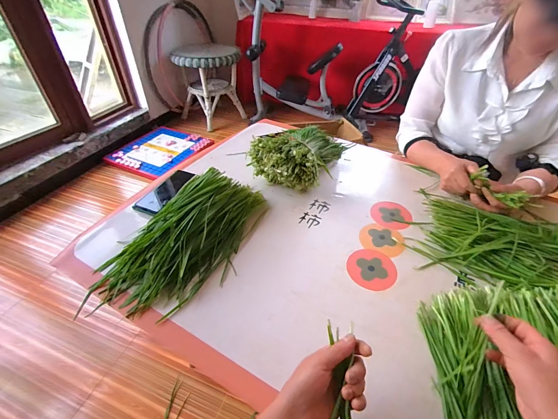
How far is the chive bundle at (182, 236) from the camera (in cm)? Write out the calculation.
Endpoints: (75, 316), (224, 173)
Real size ≈ 42.2 cm
Size in pixels = √((224 − 75)² + (316 − 173)²) = 207 px
Focal length ≈ 280 px
Depth = focal length × real size ÷ size in pixels = 280 × 42.2 ÷ 207 = 57.1 cm
